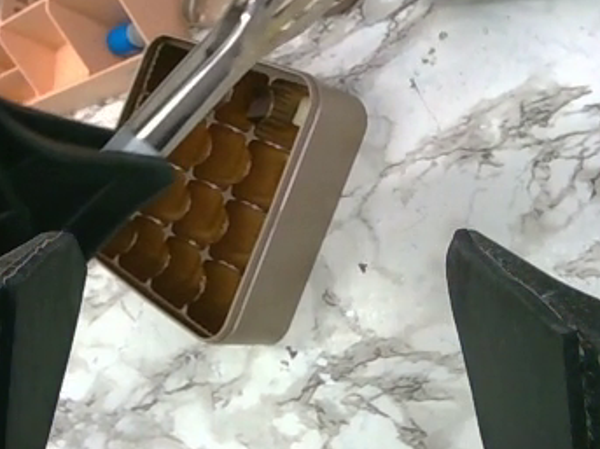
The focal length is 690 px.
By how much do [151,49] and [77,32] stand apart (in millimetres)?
112

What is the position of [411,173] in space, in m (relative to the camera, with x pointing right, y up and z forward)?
(0.070, 0.032, 0.433)

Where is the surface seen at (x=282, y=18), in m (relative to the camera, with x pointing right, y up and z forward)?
(-0.009, 0.104, 0.340)

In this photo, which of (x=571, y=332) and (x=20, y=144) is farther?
(x=20, y=144)

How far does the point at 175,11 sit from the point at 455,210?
31.7cm

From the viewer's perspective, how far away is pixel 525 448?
0.105 meters

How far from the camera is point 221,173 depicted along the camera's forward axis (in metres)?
0.478

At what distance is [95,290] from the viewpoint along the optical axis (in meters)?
0.615

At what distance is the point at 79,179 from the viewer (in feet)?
0.977

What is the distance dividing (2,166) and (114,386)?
35.7 centimetres

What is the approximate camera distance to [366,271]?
0.445m

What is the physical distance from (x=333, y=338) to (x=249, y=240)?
0.084 metres

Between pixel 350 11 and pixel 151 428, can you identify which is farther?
pixel 151 428

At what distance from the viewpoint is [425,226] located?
423mm

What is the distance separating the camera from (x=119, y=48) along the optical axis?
60.8cm

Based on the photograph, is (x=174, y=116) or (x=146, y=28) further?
(x=146, y=28)

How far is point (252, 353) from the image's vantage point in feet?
1.618

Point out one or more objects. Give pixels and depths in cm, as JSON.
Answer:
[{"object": "gold tin", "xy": [301, 217], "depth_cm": 44.3}]
